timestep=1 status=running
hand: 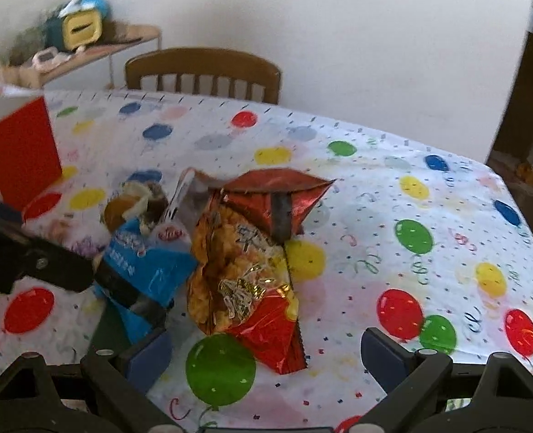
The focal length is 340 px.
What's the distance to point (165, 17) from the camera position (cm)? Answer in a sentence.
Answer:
The camera is separated from point (165, 17) by 107.4 centimetres.
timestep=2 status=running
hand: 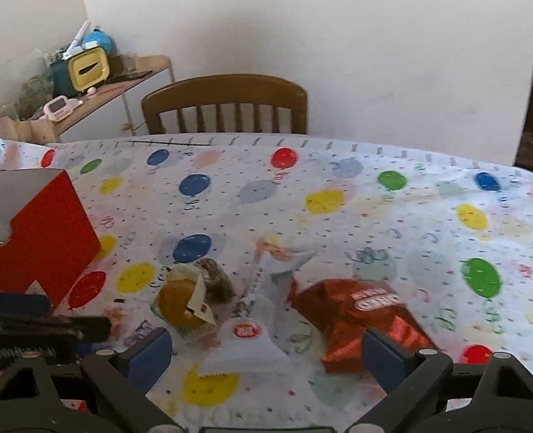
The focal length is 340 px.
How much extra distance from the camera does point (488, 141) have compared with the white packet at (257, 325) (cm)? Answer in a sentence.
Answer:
The camera's distance to point (488, 141) is greater than its distance to the white packet at (257, 325) by 77.4 centimetres.
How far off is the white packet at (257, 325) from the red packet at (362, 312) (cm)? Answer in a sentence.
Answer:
The estimated distance from the white packet at (257, 325) to the red packet at (362, 312) is 6.9 centimetres.
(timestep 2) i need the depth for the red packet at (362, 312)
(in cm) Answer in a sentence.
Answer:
Looking through the camera, the red packet at (362, 312) is about 20.2 centimetres away.
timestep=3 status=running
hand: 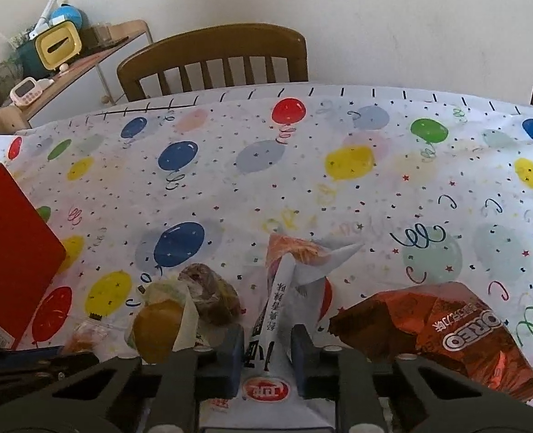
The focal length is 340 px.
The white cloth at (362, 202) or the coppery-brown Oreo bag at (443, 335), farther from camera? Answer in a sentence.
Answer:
Comparing the coppery-brown Oreo bag at (443, 335) and the white cloth at (362, 202), the more distant object is the white cloth.
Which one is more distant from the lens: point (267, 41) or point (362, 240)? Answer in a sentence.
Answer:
Between point (267, 41) and point (362, 240), the object deeper in the scene is point (267, 41).
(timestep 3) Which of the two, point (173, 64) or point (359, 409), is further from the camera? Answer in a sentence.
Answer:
Ranking point (173, 64) and point (359, 409) by depth, the farther comes out as point (173, 64).
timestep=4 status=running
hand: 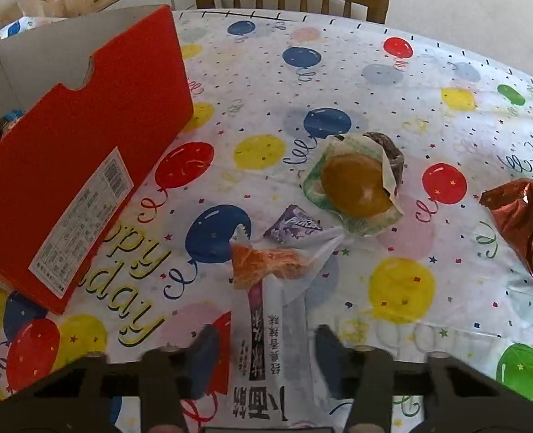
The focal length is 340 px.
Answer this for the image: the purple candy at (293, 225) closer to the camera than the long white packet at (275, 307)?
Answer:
No.
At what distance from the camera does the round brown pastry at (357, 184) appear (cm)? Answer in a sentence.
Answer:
The round brown pastry at (357, 184) sits 19.3 centimetres from the camera.
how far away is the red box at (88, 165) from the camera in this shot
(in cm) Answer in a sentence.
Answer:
The red box at (88, 165) sits 18.4 centimetres from the camera.
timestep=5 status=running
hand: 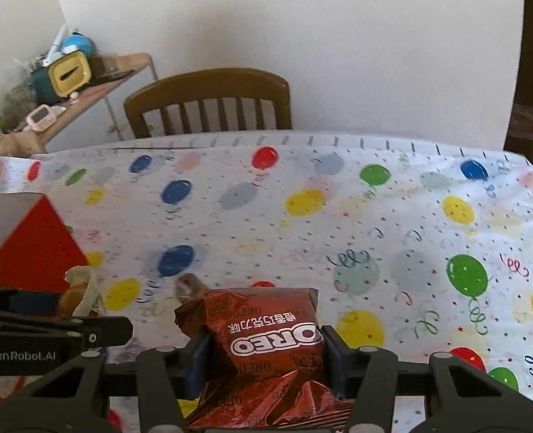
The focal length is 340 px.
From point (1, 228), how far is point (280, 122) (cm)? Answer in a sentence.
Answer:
distance from point (1, 228) to point (280, 122) is roughly 60.6 centimetres
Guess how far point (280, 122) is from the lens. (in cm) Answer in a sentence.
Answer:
Looking through the camera, point (280, 122) is about 77.0 centimetres away.
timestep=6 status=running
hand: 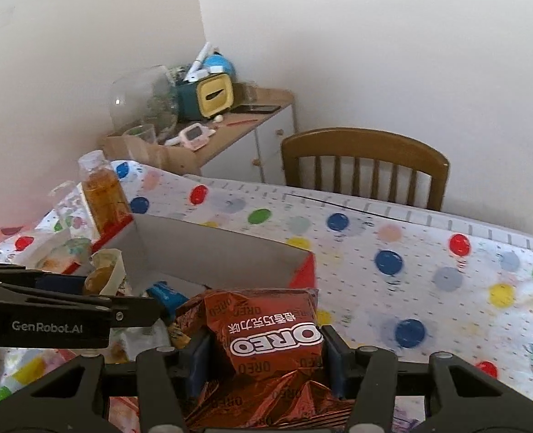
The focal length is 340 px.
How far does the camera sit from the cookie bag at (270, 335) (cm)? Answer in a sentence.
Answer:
Relative to the camera, the cookie bag at (270, 335) sits at a depth of 11.5 centimetres.
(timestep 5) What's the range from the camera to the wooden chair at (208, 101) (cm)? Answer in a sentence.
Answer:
The distance from the camera to the wooden chair at (208, 101) is 84.5 centimetres.
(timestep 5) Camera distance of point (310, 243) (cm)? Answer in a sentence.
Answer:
In camera coordinates, point (310, 243) has a depth of 33.9 centimetres.
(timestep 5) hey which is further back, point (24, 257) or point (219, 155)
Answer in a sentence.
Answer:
Given point (24, 257) and point (219, 155), the farther one from the lens is point (219, 155).
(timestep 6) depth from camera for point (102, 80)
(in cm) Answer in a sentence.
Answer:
Point (102, 80) lies at roughly 85.1 centimetres from the camera.
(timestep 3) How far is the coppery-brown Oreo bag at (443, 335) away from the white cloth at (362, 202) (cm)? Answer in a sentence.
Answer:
The vector from the coppery-brown Oreo bag at (443, 335) to the white cloth at (362, 202) has a length of 14.7 centimetres.
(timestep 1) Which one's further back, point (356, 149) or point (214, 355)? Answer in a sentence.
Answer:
Checking point (356, 149) against point (214, 355), the farther from the camera turns out to be point (356, 149).
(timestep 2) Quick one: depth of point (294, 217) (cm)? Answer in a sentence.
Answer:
The depth of point (294, 217) is 37.0 centimetres.
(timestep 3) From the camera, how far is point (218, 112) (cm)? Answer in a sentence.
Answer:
Point (218, 112) sits 39.5 centimetres from the camera.
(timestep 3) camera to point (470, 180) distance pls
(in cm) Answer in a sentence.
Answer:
From the lens, point (470, 180) is about 25.0 centimetres away.
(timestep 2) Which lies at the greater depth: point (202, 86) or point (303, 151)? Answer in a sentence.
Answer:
For point (202, 86) versus point (303, 151), the deeper object is point (202, 86).
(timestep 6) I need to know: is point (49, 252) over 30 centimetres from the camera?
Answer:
Yes.
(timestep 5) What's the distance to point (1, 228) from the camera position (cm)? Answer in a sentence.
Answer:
Point (1, 228) has a depth from the camera of 37.0 centimetres.
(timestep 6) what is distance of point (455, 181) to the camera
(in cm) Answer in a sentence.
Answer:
Measured from the camera, point (455, 181) is 108.0 centimetres away.
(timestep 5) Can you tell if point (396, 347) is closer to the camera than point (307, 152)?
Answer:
Yes.
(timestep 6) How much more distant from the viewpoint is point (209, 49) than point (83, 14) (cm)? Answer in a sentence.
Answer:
From the viewpoint, point (209, 49) is farther than point (83, 14) by approximately 41.1 centimetres.
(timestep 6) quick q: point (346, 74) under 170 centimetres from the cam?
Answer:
Yes.
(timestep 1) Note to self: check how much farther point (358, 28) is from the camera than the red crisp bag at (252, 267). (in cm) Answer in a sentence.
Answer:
The distance from the camera to point (358, 28) exceeds that to the red crisp bag at (252, 267) by 76.4 centimetres.
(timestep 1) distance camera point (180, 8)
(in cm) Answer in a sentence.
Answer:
The depth of point (180, 8) is 104.3 centimetres.
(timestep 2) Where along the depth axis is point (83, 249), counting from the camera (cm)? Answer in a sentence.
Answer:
Point (83, 249) sits 33.5 centimetres from the camera.
